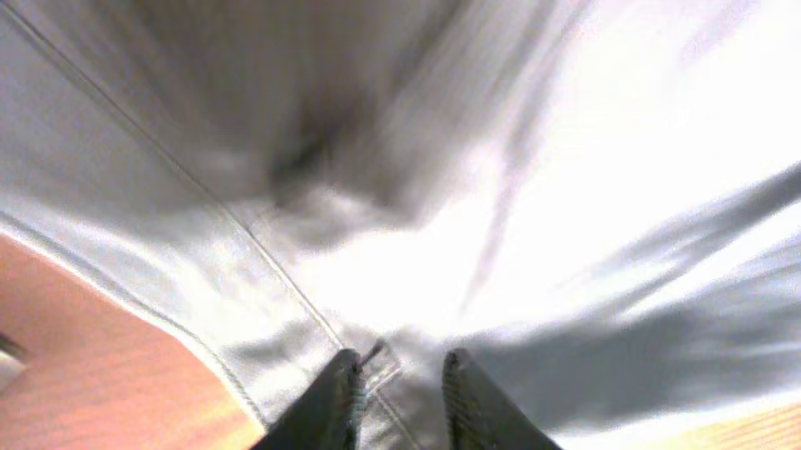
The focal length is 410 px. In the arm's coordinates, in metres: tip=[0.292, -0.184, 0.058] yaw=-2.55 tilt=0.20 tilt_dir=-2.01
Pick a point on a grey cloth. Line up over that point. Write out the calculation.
Grey cloth: pixel (488, 176)
Spot straight below the gripper: (372, 259)
Gap right in the image ≈ 0.043 m
Gap up in the image ≈ 0.030 m
Image right, in the arm's axes = (cos(yaw), sin(yaw)) = (cos(-2.55), sin(-2.55)) = (-0.830, -0.558)
Image up, in the arm's axes = (-sin(yaw), cos(yaw)) = (0.558, -0.830)
Move = gap right × image right + gap up × image up = 0.043 × (-0.830, -0.558) + 0.030 × (0.558, -0.830) = (-0.019, -0.049) m
Goal = tip + move = (0.292, -0.184) + (-0.019, -0.049) = (0.273, -0.233) m
Length of the move = √((-0.019)² + (-0.049)²) = 0.053 m
Lined up to begin with (within 0.02 m)? 0.053 ≥ 0.02, so no
